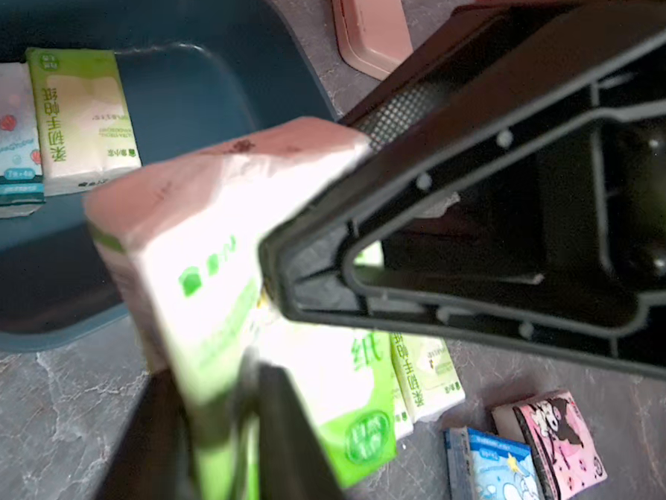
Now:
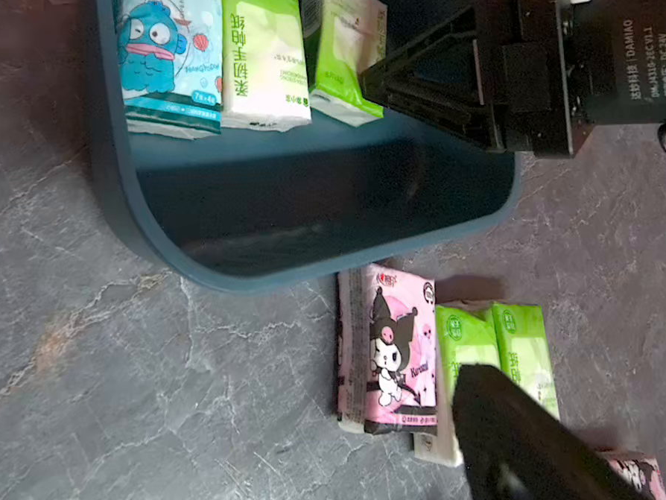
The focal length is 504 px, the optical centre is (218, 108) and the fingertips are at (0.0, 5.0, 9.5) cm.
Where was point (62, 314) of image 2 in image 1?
out of view
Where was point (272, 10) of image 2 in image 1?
[87, 76]
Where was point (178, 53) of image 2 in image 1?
out of view
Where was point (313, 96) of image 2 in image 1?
[138, 144]
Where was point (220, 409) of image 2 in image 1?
[98, 473]
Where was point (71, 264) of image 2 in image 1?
out of view
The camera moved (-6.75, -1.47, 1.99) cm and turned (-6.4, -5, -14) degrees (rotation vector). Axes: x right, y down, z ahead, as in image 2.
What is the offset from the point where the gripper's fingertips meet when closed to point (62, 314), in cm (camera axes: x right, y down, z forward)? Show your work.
In image 1: out of view, so can't triangulate
Depth by eye ≈ 20.4 cm
Right of the camera ≈ -6.3 cm
Down from the camera ≈ 7.8 cm
From the fingertips = (right, down, depth) - fingertips = (-6.3, 7.8, 20.4) - (0.0, 5.0, 9.5) = (-6.3, 2.8, 10.9) cm
If I closed now, would that point be between the fingertips? no
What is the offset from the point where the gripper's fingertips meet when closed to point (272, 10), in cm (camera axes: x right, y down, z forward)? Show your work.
In image 1: (87, 76)
Lens distortion: small
Corrected for the turn = (87, 76) rotated by (6.4, 5, 14) degrees = (149, -5)
Disparity in x = 149 - 272 = -123 px
Pixels from centre = 149 - 218 = -69 px
Depth = (focal length × move right - pixels from centre × move ahead) / disparity = (504 × (-6.75) - (-69) × 1.99) / (-123) = (-3402 - (-137.31)) / (-123) = -3264.69 / (-123) = 26.5 cm
Right of the camera ≈ 2.9 cm
Down from the camera ≈ -4.9 cm
From the fingertips = (right, down, depth) - fingertips = (2.9, -4.9, 26.5) - (0.0, 5.0, 9.5) = (2.9, -9.9, 17.0) cm
If I closed now, would that point be between the fingertips? no
